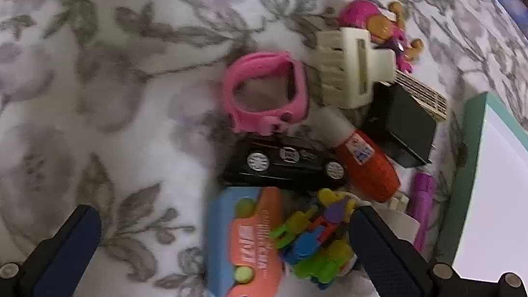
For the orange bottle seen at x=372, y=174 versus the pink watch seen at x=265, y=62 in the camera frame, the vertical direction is down.
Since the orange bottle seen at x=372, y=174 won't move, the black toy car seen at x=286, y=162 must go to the right in the image to meet it.
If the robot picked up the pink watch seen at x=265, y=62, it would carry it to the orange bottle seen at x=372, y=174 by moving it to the right in the frame.
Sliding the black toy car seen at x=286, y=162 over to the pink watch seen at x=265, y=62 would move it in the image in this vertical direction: up.
